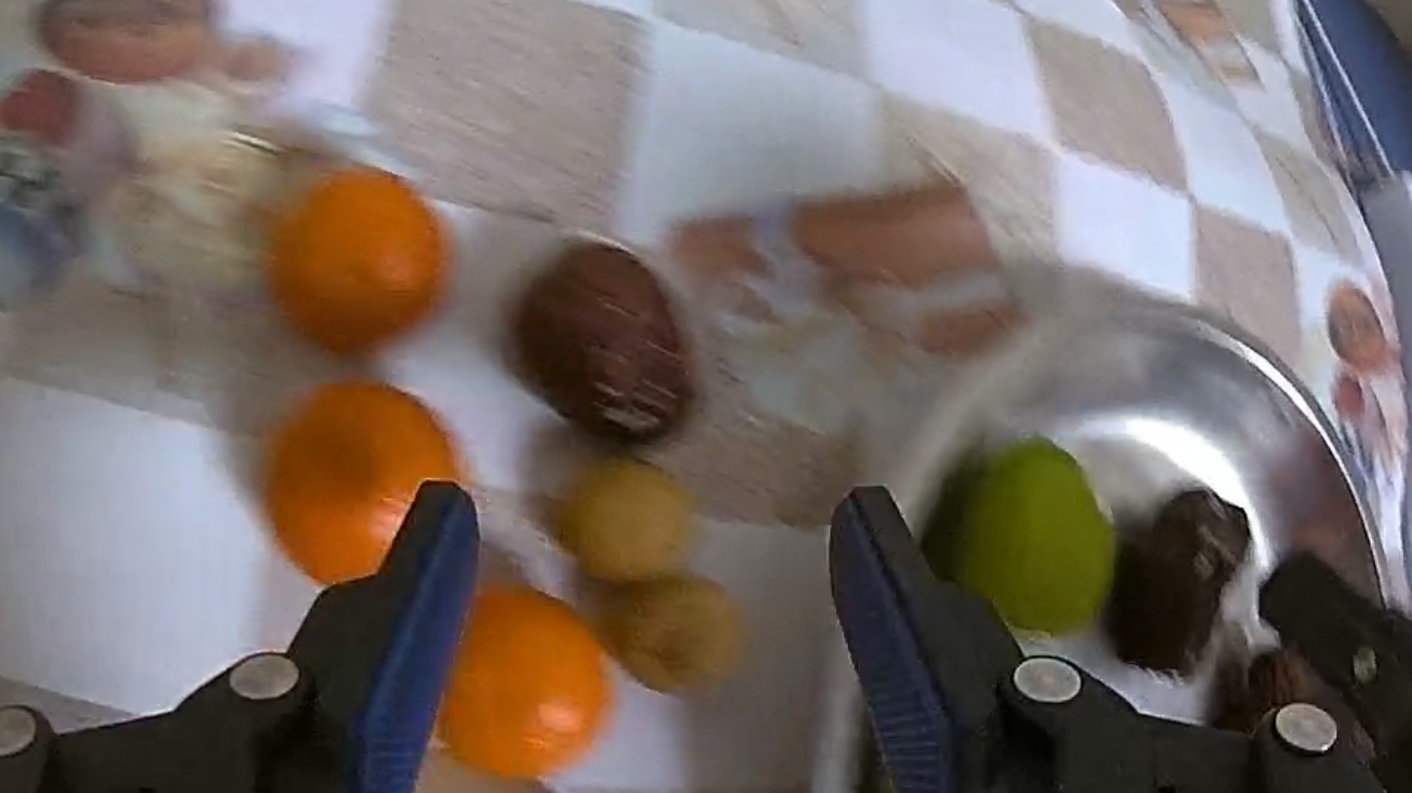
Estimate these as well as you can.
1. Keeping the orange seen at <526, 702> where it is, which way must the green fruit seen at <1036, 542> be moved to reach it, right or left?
left
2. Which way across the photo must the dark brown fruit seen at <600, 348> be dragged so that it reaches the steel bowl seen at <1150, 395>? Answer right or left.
right
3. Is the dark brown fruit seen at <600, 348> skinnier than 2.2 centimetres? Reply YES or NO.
NO
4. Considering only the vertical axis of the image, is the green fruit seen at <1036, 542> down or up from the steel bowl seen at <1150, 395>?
down
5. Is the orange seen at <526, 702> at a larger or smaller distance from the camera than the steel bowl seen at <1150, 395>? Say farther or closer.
closer
